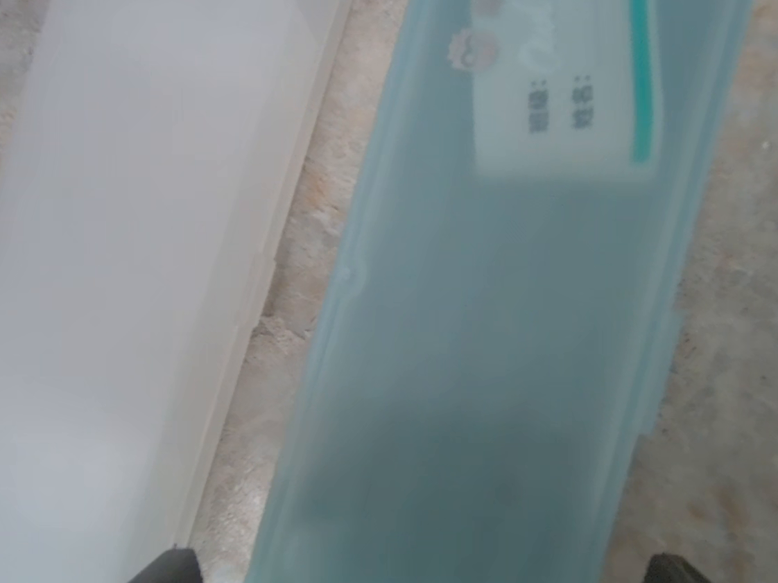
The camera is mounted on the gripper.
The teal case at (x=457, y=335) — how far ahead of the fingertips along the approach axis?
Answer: 3.3 cm
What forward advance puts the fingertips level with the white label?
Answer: 6.4 cm
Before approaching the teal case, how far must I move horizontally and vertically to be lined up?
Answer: 0.8 cm to the right, then 3.1 cm up
